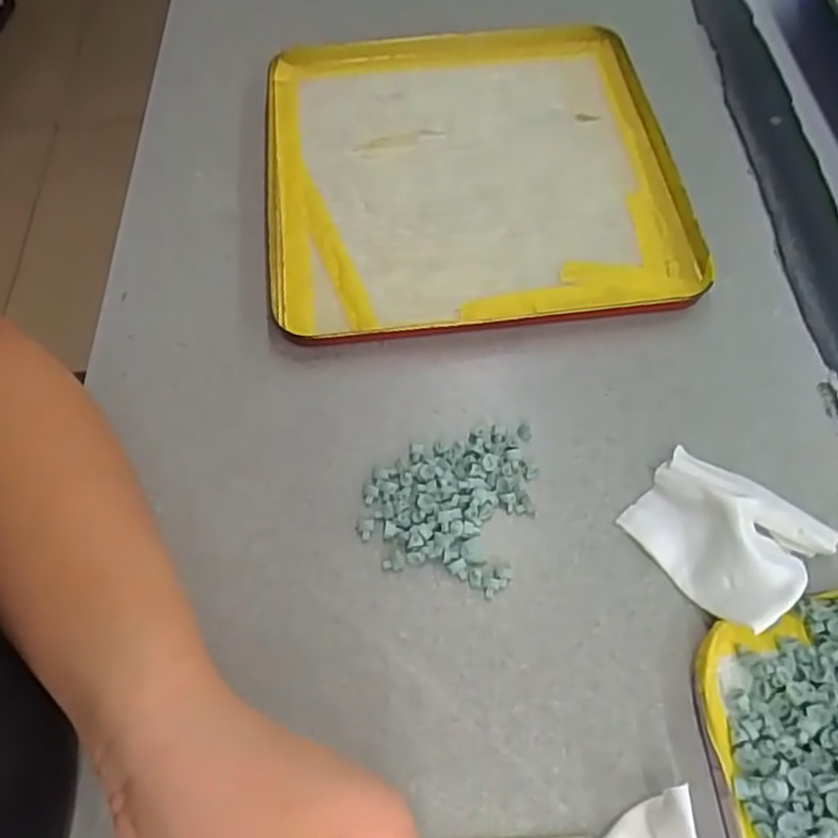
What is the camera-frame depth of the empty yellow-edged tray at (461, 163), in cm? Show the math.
Edge pixels: (264, 214), (678, 171)
True size parallel to the image plane: about 25.3 cm
Apparent size = sqrt((678 - 264)^2 + (214 - 171)^2) = 416 px
Focal length: about 700 px
Distance = focal length * true size / apparent size = 700 * 25.3 / 416 = 42.6 cm
